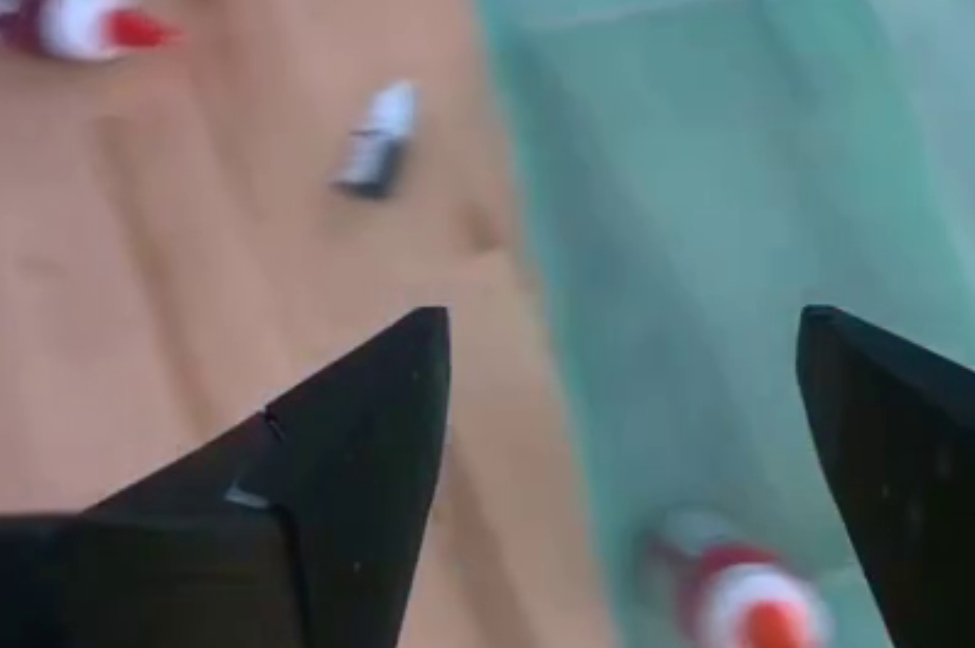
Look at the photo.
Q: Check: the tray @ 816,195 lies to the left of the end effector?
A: no
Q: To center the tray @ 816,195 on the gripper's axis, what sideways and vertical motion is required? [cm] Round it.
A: 9 centimetres to the right, then 5 centimetres down
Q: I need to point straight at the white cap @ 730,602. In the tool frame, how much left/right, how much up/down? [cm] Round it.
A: 3 centimetres to the right, then 10 centimetres down
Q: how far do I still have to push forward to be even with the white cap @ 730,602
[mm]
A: 55 millimetres
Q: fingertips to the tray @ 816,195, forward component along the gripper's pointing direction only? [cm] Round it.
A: 22 centimetres
